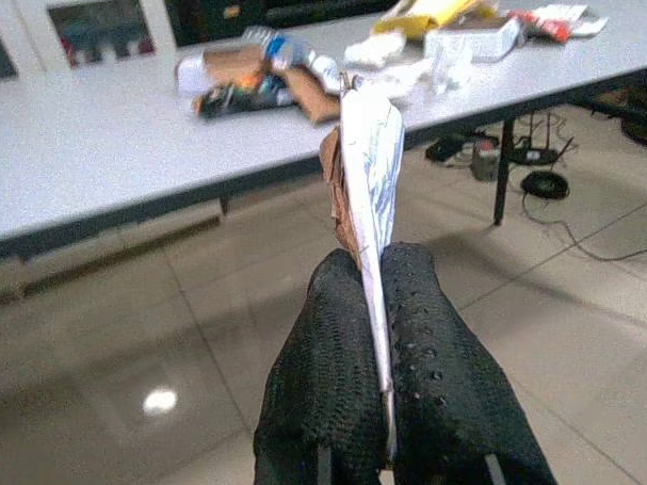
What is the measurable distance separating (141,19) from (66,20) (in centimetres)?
17.7

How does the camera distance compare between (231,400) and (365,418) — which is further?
(231,400)

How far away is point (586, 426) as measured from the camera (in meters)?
0.861

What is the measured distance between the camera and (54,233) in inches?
12.74

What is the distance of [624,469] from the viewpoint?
0.797 meters

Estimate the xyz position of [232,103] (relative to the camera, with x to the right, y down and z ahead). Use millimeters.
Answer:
(-96, -147, 458)

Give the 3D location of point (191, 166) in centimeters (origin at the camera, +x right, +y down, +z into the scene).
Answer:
(-11.3, -6.5, 37.1)

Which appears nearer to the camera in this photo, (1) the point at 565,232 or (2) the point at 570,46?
(2) the point at 570,46

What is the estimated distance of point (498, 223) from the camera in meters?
1.432

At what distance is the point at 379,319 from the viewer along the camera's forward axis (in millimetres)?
70

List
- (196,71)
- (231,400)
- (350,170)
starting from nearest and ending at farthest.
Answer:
(350,170) < (196,71) < (231,400)

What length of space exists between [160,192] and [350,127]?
0.906 ft

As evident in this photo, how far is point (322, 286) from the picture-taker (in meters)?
0.079

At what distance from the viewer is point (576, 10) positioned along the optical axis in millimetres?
649

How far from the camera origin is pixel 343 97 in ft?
0.342

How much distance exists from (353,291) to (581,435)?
998mm

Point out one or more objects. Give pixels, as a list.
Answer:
- paper (369,159)
